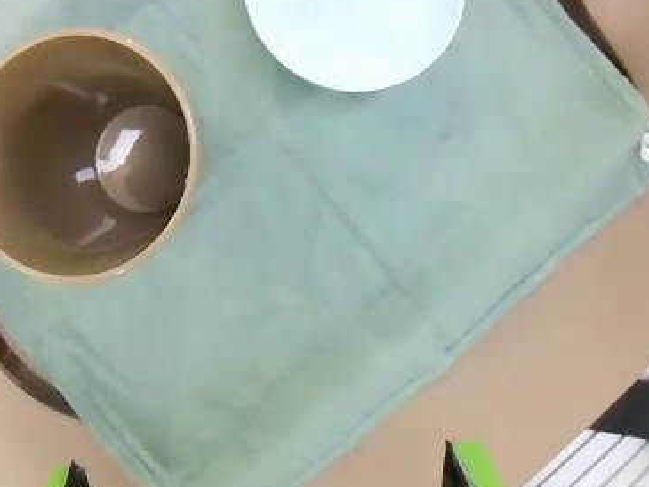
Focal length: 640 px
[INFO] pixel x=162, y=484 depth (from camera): 36.5 cm
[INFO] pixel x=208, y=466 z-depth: 37.0 cm
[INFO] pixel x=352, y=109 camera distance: 37.0 cm
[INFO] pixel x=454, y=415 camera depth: 41.3 cm
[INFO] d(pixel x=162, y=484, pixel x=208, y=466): 3.1 cm
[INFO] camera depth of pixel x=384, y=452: 41.0 cm
